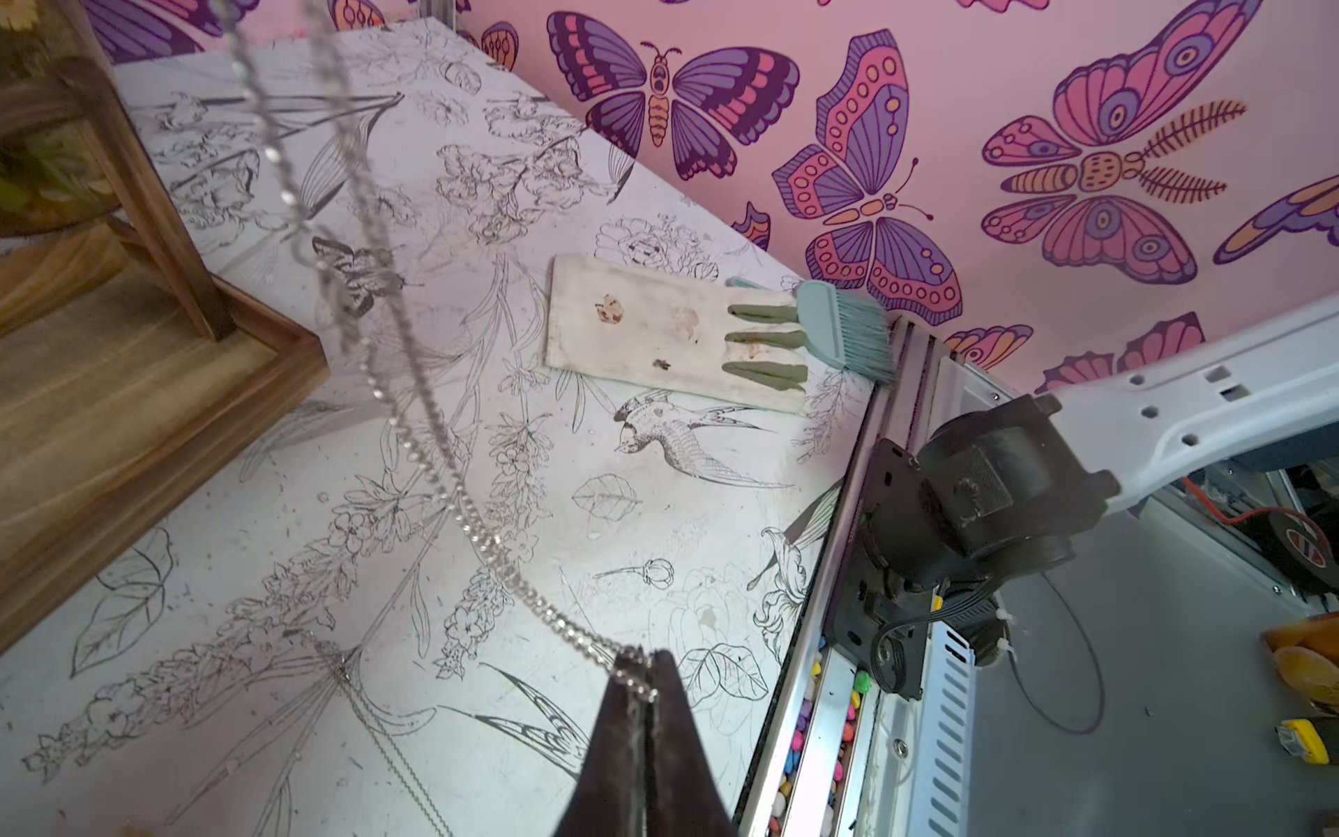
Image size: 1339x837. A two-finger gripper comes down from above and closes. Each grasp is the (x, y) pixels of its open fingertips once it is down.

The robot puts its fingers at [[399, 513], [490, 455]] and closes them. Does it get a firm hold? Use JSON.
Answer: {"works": true}

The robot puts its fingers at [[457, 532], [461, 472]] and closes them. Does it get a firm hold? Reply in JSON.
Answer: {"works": false, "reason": "too_narrow"}

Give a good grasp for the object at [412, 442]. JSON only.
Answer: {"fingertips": [[429, 518], [487, 485]]}

